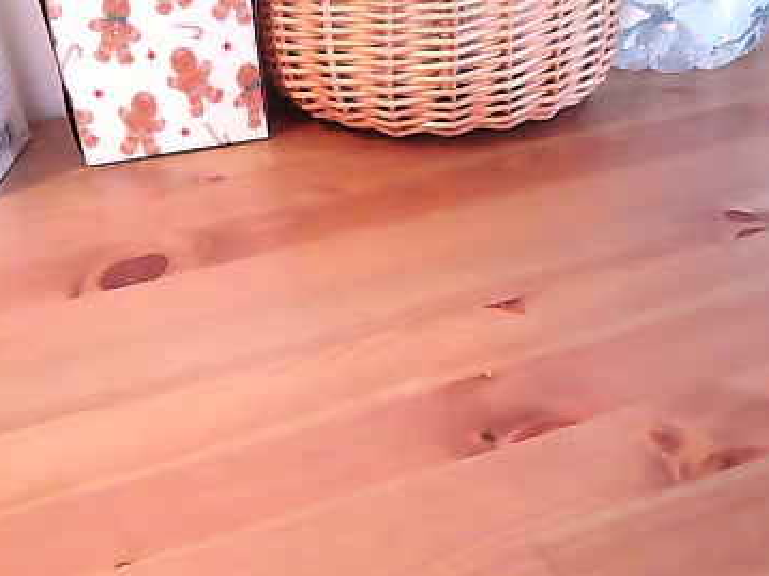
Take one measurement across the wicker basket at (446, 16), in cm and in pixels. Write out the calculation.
Actual size ≈ 21.4 cm
Edges: (262, 16), (617, 16)
Apparent size = 617 − 262 = 355 px
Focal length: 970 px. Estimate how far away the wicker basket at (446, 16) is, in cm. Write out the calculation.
Depth = focal length × actual size / apparent size = 970 × 21.4 / 355 = 58.5 cm
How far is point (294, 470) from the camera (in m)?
0.382
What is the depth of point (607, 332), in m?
0.442
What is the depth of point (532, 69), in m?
0.571
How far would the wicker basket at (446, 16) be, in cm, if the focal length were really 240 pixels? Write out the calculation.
Depth = focal length × actual size / apparent size = 240 × 21.4 / 355 = 14.5 cm
